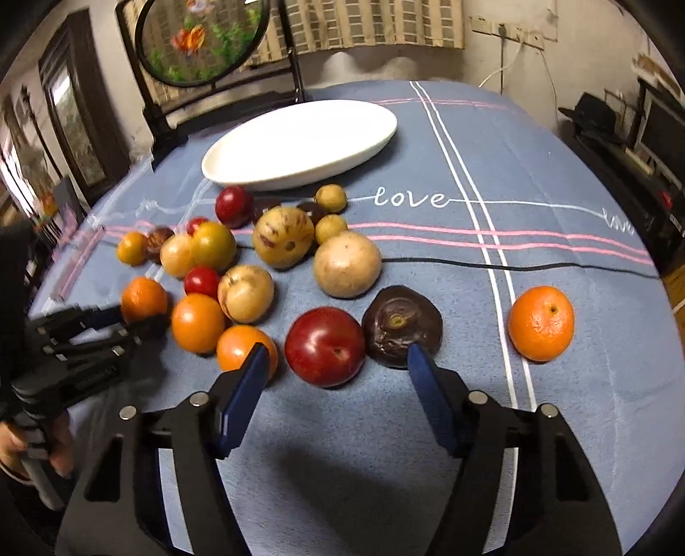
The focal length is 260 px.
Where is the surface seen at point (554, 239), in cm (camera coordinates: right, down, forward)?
(17.7, -3.3, 16.1)

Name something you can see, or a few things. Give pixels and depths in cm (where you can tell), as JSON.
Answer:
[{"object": "red plum", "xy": [325, 347], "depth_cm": 11.9}, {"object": "lone orange", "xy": [540, 322], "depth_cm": 10.9}, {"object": "round fish bowl", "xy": [201, 38]}, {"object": "dark mangosteen", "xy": [401, 326], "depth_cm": 13.0}]

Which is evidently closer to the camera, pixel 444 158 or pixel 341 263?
pixel 341 263

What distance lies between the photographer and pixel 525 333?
0.115m

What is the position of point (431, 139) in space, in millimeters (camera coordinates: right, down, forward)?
(115, -174, 279)

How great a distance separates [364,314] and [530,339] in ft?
0.313

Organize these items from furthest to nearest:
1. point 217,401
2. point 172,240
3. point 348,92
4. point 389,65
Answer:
1. point 389,65
2. point 348,92
3. point 172,240
4. point 217,401

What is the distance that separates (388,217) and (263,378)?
15.8cm

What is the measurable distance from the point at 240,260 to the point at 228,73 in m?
0.421

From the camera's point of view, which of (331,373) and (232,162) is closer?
(331,373)

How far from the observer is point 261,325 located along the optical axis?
0.169 metres

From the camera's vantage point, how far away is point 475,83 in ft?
2.424

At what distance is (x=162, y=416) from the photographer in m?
0.064

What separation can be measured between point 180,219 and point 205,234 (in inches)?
4.86

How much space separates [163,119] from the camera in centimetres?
41.8

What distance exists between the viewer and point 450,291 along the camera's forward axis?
0.160 meters

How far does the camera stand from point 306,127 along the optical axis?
0.353 metres

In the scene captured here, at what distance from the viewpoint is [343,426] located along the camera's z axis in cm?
12.2
